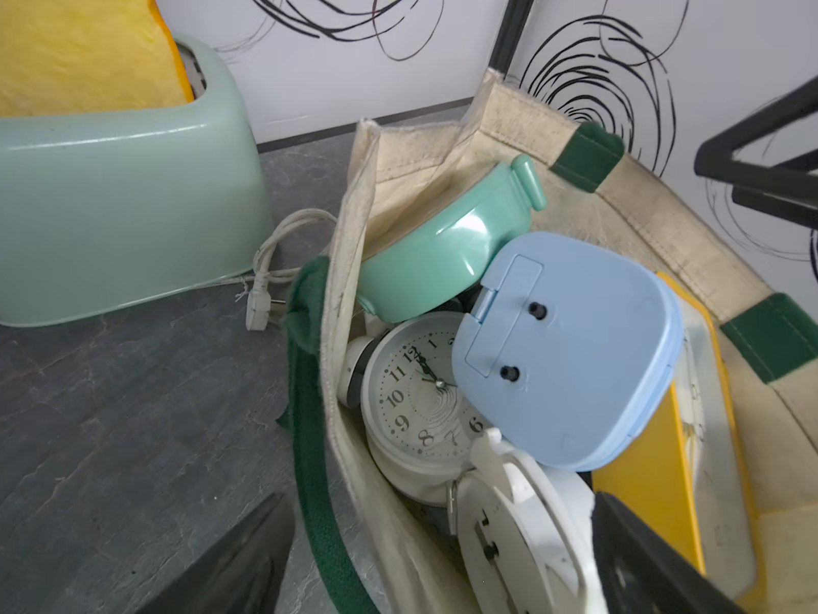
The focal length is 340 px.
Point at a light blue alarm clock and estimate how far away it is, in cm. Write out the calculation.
Position in the image: (566, 348)
Edge pixels: (517, 447), (614, 253)
Apparent size = √((614 - 517)² + (447 - 253)²) = 217 px
True size ≈ 8.6 cm
Depth = focal length · true size / apparent size = 340 · 8.6 / 217 = 13.5 cm
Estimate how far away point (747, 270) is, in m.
0.208
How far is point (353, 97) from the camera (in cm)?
53.0
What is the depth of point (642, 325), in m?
0.129
